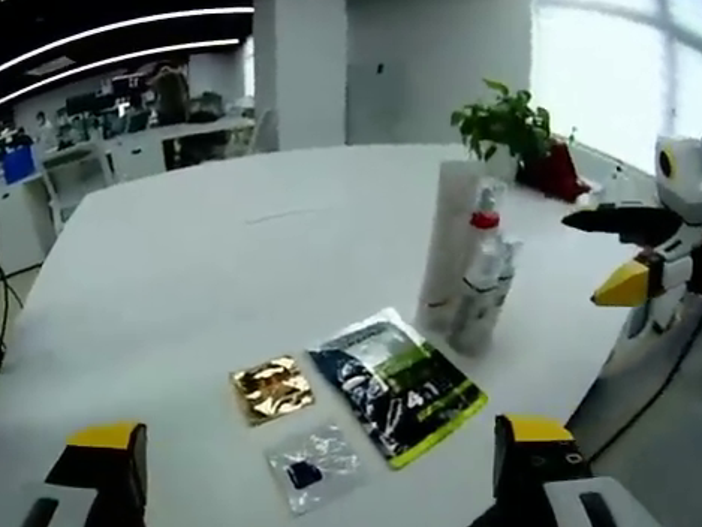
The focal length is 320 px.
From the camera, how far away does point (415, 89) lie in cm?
285.9

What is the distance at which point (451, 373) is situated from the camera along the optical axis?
0.295 meters

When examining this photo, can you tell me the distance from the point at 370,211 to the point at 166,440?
21.79 inches

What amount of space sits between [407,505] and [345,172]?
2.788 ft

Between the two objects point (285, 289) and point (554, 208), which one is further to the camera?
point (554, 208)

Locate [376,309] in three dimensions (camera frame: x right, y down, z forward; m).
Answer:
(0.031, 0.055, 0.384)

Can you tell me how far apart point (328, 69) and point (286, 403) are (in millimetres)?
3166

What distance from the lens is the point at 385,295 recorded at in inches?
16.08

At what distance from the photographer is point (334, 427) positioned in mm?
243

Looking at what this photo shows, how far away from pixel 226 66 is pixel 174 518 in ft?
18.777

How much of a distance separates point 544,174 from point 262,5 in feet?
9.704

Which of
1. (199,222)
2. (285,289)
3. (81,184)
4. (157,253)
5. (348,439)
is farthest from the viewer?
(81,184)

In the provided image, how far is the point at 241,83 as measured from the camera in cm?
453.8

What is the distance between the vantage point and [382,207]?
2.220ft

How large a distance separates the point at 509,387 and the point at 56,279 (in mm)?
704

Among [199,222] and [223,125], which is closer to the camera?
[199,222]

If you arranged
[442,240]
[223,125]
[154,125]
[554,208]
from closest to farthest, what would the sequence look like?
[442,240] → [554,208] → [223,125] → [154,125]

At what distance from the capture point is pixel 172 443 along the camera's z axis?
0.206 metres

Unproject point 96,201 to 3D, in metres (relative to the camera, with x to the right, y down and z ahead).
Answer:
(-0.764, -0.202, 0.725)

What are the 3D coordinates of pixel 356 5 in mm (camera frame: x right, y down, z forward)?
(193, -3198, 2979)

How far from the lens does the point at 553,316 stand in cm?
38.5

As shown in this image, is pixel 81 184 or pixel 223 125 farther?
pixel 223 125

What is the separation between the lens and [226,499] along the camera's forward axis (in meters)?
0.175
